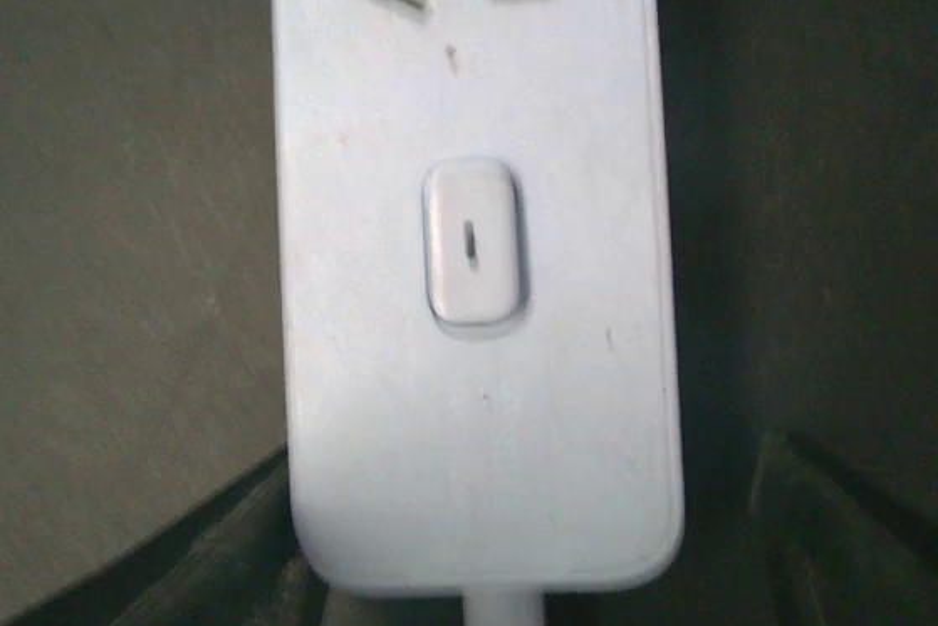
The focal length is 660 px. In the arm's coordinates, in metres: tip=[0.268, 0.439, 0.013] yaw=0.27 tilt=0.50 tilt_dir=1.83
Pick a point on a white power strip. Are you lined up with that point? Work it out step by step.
White power strip: pixel (482, 395)
Going straight down, the gripper lands at: (549, 470)
Offset right in the picture ~ -0.008 m
Offset up in the picture ~ 0.016 m
Picture right, in the arm's axes = (cos(yaw), sin(yaw)) = (cos(0.27), sin(0.27)) = (0.964, 0.267)
Picture up, in the arm's axes = (-sin(yaw), cos(yaw)) = (-0.267, 0.964)
Move = offset right * picture right + offset up * picture up = -0.008 * (0.964, 0.267) + 0.016 * (-0.267, 0.964) = (-0.012, 0.013) m
New position = tip + move = (0.268, 0.439) + (-0.012, 0.013) = (0.256, 0.452) m
Length of the move = sqrt((-0.012)**2 + 0.013**2) = 0.018 m
Lined up (within 0.02 m)? 0.018 < 0.02, so yes
